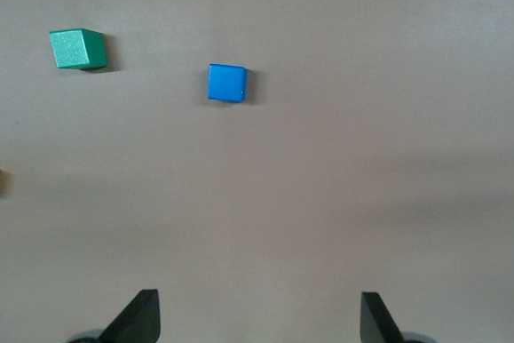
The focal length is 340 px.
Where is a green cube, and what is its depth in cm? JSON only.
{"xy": [78, 49], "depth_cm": 48.0}
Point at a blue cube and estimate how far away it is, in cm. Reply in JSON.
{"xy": [226, 83], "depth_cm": 48.9}
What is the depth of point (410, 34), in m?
0.512
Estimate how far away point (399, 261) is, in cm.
60.6
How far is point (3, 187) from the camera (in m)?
0.585
